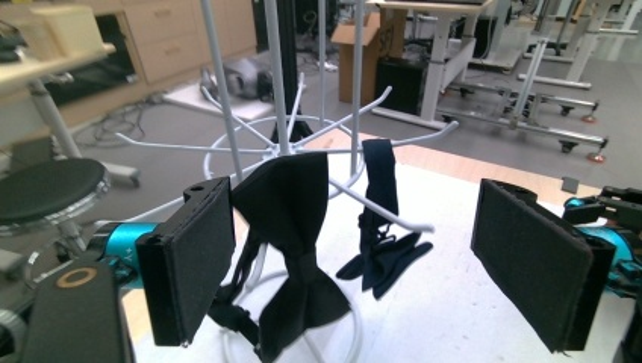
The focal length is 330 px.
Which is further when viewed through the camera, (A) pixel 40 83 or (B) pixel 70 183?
(A) pixel 40 83

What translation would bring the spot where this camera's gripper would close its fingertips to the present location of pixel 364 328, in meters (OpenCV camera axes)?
(0.033, 0.140, 0.215)

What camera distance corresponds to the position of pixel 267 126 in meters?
2.091

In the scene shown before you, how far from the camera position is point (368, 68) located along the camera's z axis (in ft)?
6.838

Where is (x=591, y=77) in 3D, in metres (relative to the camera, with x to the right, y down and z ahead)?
(2.287, -0.879, 2.761)

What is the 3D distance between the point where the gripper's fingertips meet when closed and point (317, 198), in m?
0.042

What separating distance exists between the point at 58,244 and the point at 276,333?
1.343 metres

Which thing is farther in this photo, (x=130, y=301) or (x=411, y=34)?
(x=411, y=34)

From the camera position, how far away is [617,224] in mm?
335

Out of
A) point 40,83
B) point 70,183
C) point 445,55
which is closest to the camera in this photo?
point 70,183

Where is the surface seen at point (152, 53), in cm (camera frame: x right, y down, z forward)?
(-124.6, -94.3, 240.7)

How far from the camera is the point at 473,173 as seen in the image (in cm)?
57.4

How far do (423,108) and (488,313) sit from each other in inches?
72.84

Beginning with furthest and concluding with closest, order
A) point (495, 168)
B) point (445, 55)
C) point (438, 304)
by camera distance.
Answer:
point (445, 55)
point (495, 168)
point (438, 304)

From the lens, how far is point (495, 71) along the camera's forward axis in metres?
2.843

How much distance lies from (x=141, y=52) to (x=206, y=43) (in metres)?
0.574

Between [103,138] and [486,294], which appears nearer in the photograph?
[486,294]

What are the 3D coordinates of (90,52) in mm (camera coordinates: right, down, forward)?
(-870, -488, 1226)

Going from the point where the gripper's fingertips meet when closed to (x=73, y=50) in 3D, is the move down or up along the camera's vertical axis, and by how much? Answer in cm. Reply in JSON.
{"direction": "up", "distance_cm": 48.2}

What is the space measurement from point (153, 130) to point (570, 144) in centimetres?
246.4

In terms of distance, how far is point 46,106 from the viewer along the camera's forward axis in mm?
1462

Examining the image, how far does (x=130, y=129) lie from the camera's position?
6.919 ft

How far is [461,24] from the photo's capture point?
2.625m

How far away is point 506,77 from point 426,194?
2775 millimetres

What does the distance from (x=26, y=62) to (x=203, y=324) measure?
4.271 ft

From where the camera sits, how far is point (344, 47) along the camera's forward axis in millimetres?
2044

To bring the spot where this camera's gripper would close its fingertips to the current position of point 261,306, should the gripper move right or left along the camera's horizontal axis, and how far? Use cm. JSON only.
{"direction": "left", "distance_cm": 7.4}
